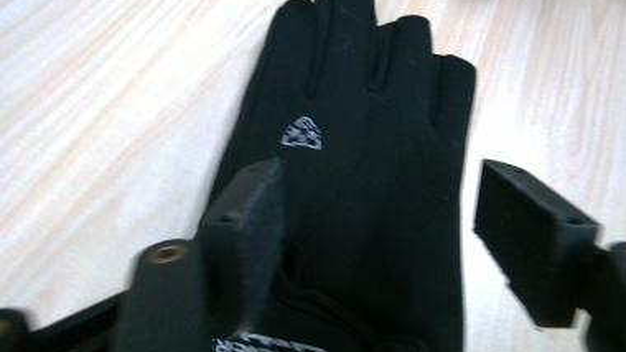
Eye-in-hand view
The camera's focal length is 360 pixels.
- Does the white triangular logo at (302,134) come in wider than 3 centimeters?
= nope
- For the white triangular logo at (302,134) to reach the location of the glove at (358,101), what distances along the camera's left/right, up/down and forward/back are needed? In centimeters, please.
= right: 2.5, then up: 1.6, then forward: 1.1
